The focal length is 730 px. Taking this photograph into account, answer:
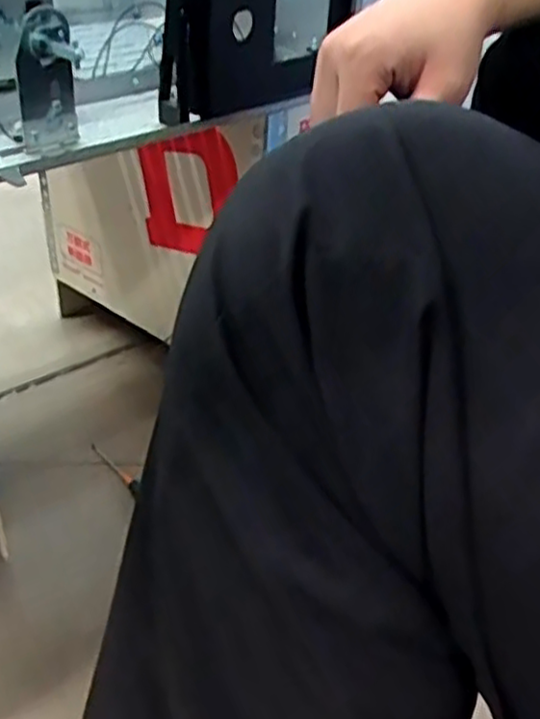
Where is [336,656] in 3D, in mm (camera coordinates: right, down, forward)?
(22, 97, 243)

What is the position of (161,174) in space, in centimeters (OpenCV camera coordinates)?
(-12.9, -21.9, 85.2)

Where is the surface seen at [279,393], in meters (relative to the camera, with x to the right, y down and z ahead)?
(0.003, 0.010, 0.218)

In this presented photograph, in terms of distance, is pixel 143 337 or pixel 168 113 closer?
pixel 168 113

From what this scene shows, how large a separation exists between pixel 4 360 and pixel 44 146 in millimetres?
588

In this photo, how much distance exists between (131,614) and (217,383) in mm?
192

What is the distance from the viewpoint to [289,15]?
666mm

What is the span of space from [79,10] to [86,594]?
0.685 m

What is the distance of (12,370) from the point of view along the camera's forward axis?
105.7 cm

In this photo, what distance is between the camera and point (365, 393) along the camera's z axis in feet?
0.672

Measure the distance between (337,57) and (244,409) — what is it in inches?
10.02

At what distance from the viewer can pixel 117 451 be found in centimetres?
91.9

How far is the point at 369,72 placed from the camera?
386mm

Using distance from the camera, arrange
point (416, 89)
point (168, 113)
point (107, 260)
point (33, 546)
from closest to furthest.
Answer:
point (416, 89)
point (168, 113)
point (33, 546)
point (107, 260)

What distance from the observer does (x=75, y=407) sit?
1014 mm

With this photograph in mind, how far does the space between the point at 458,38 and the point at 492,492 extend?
0.990 ft

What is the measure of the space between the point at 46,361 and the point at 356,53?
83.1 cm

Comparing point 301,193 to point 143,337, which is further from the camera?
point 143,337

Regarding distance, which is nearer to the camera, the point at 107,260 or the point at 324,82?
the point at 324,82

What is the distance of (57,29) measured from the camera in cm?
51.3

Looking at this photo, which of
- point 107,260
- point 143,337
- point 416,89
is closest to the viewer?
point 416,89

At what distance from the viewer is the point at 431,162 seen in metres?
0.203

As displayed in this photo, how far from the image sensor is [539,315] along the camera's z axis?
19.7 centimetres
